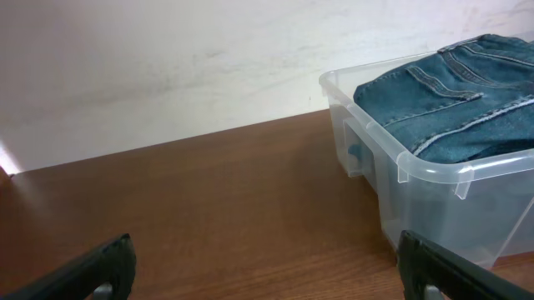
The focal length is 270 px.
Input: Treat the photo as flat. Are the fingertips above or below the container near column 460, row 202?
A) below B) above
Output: A
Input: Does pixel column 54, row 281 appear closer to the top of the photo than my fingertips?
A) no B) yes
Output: A
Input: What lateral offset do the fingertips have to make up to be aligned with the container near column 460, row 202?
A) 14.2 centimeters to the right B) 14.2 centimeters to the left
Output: A
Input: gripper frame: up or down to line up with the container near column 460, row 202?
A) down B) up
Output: A
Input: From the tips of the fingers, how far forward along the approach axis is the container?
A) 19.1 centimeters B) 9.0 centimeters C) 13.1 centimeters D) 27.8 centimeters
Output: B
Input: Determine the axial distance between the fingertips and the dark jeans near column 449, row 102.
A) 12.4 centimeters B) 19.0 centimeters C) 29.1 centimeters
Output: B
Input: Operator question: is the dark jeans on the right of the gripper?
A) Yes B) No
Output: A
